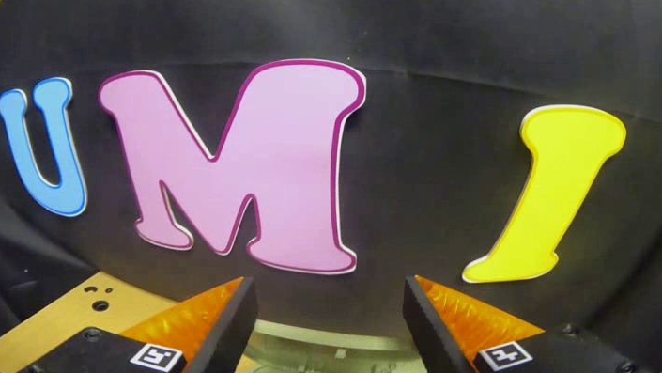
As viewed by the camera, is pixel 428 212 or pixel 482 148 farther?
pixel 428 212

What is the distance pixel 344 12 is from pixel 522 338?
0.310m

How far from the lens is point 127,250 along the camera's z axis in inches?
18.72

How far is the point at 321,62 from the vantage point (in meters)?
0.271

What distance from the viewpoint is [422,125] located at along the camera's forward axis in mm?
290

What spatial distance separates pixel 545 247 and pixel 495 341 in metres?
0.357

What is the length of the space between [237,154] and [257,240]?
0.456ft

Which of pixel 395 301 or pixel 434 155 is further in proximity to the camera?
pixel 395 301

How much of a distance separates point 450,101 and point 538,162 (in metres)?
0.135

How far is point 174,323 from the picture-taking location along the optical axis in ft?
0.312

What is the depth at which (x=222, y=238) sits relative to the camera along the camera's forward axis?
400mm

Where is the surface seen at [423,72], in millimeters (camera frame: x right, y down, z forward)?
(91, -124, 265)

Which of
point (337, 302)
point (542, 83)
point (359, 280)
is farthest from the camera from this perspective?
point (337, 302)

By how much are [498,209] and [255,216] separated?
0.298m

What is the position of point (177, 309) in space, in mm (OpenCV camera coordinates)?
(-64, 62, 107)

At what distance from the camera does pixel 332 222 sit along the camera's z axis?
0.359m

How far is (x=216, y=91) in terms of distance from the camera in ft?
0.974

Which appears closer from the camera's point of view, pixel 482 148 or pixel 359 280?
pixel 482 148

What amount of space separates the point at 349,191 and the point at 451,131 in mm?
133

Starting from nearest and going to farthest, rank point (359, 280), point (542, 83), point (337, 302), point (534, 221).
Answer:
point (542, 83)
point (534, 221)
point (359, 280)
point (337, 302)

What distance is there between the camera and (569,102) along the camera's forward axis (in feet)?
0.822

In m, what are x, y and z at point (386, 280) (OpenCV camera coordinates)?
(0.078, 0.152, 0.405)

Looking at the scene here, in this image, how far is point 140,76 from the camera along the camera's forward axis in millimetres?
293
